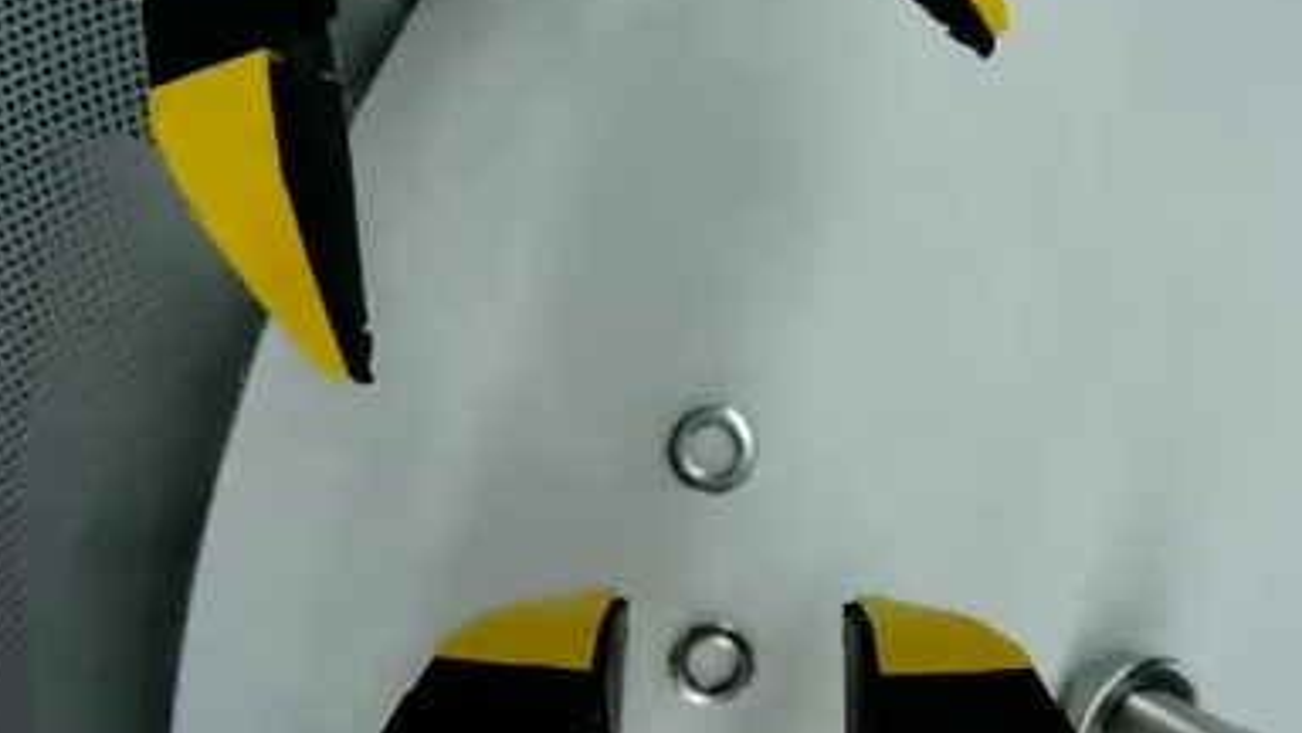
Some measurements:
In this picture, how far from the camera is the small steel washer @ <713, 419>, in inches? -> 6.1in
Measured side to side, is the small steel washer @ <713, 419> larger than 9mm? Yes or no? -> yes
